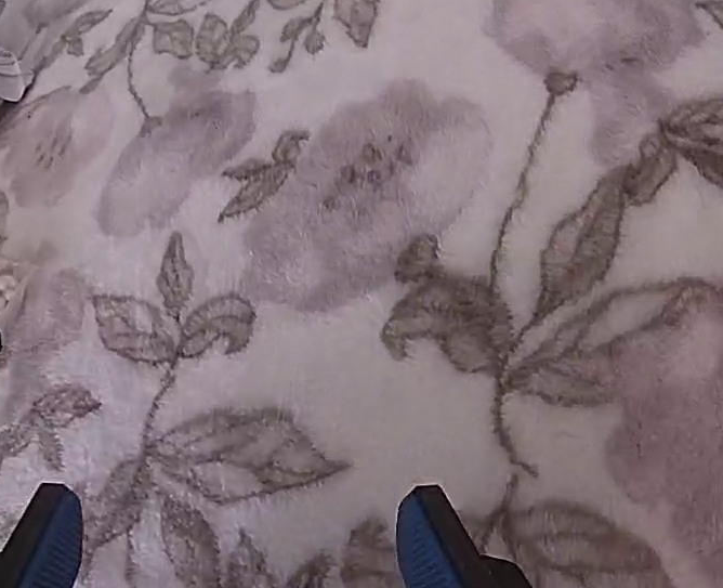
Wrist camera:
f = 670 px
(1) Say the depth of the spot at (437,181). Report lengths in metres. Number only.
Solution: 0.173
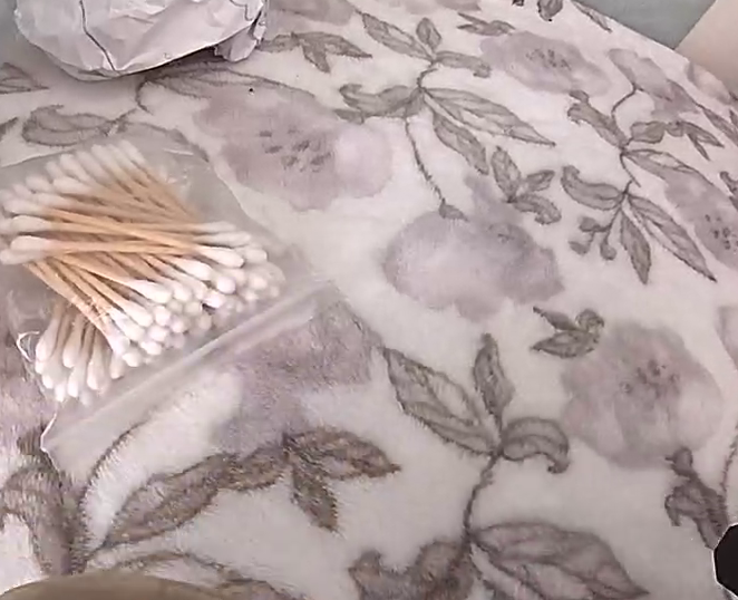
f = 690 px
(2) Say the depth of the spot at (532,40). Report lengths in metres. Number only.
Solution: 0.353
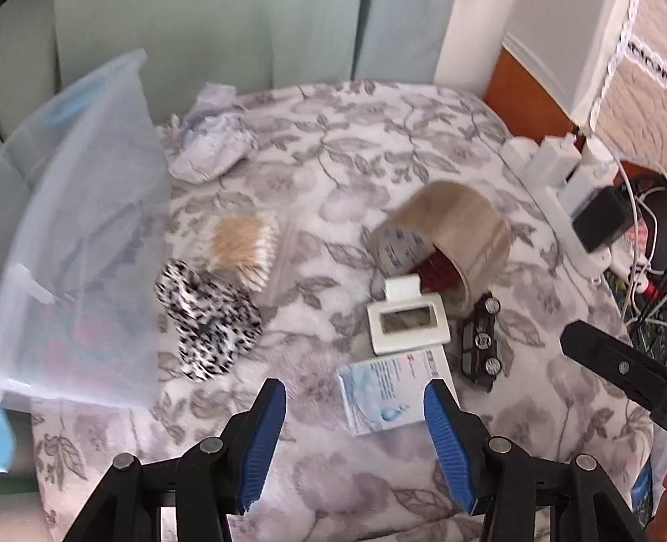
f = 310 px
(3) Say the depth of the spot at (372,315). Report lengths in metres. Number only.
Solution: 0.201
